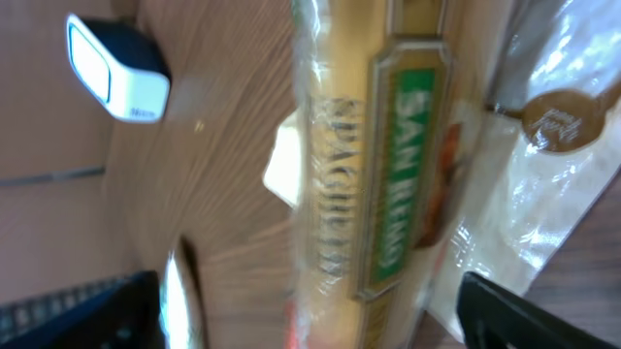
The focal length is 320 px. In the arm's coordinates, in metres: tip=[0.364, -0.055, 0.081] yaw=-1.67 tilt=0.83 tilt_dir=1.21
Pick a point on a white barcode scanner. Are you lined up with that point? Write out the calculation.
White barcode scanner: at (119, 67)
Spot straight below the gripper: (446, 212)
Offset right in the picture ≈ -0.374 m
Offset up in the picture ≈ 0.091 m
Picture right, in the arm's axes = (cos(yaw), sin(yaw)) = (cos(-1.67), sin(-1.67)) = (-0.099, -0.995)
Picture up, in the arm's axes = (-sin(yaw), cos(yaw)) = (0.995, -0.099)
Move = offset right * picture right + offset up * picture up = -0.374 * (-0.099, -0.995) + 0.091 * (0.995, -0.099) = (0.128, 0.363) m
Target = tip + move = (0.364, -0.055) + (0.128, 0.363) = (0.492, 0.308) m
Distance to move = sqrt(0.128^2 + 0.363^2) = 0.385 m
Lined up (within 0.02 m)? 0.385 >= 0.02, so no
